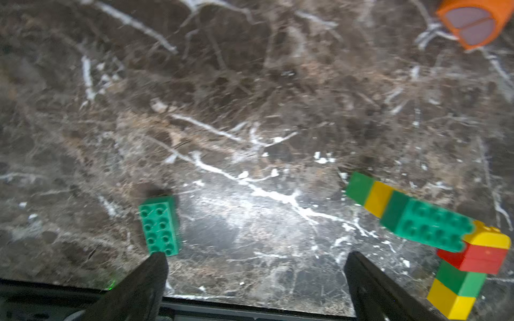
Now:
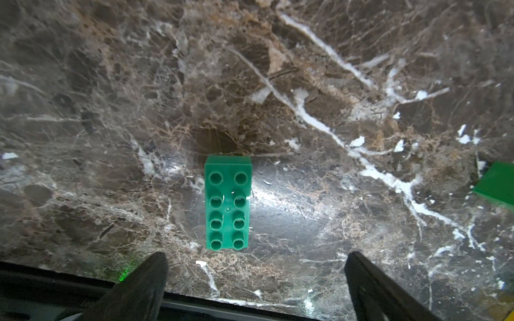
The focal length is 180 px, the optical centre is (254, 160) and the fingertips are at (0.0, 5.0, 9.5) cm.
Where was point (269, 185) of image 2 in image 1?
[190, 211]
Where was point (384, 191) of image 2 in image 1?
[274, 204]
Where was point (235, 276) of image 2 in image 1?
[183, 277]
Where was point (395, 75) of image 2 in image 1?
[255, 131]
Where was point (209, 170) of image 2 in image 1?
[141, 209]
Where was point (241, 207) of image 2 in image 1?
[164, 228]
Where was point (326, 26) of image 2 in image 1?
[201, 114]
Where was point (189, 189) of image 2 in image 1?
[138, 221]
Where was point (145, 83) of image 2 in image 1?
[102, 164]
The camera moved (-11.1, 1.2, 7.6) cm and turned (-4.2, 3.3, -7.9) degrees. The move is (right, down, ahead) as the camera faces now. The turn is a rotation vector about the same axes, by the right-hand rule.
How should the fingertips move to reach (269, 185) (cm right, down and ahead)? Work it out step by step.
Match in image 1: (190, 211)
Lens distortion: small
Corrected for the turn = (190, 211) rotated by (4.2, -3.3, 7.9) degrees = (174, 188)
Parallax in x = 174 - 269 = -95 px
Pixels from centre = 174 - 254 = -80 px
Depth = (focal length · move right - pixels from centre · move ahead) / parallax = (180 · (-11.1) - (-80) · 7.6) / (-95) = (-1998 - (-608)) / (-95) = -1390 / (-95) = 14.6 cm
Right of the camera = (x - centre x) · depth / focal length = (269 - 254) · 14.6 / 180 = 1.2 cm
Down from the camera = (y - centre y) · depth / focal length = (185 - 160) · 14.6 / 180 = 2.0 cm
Offset = (right, down, depth) - fingertips = (1.2, 2.0, 14.6) - (0.0, 5.0, 9.5) = (1.2, -3.0, 5.1) cm
Between the fingers? no
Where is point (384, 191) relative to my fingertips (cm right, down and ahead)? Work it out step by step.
Match in image 1: (274, 204)
Lens distortion: small
Corrected for the turn = (274, 204) rotated by (4.2, -3.3, 7.9) degrees = (258, 192)
Parallax in x = 258 - 384 = -126 px
Pixels from centre = 258 - 254 = 4 px
Depth = (focal length · move right - pixels from centre · move ahead) / parallax = (180 · (-11.1) - 4 · 7.6) / (-126) = (-1998 - 30.4) / (-126) = -2028.4 / (-126) = 16.1 cm
Right of the camera ≈ 11.7 cm
Down from the camera ≈ 2.6 cm
Offset = (right, down, depth) - fingertips = (11.7, 2.6, 16.1) - (0.0, 5.0, 9.5) = (11.7, -2.4, 6.6) cm
Between the fingers? no
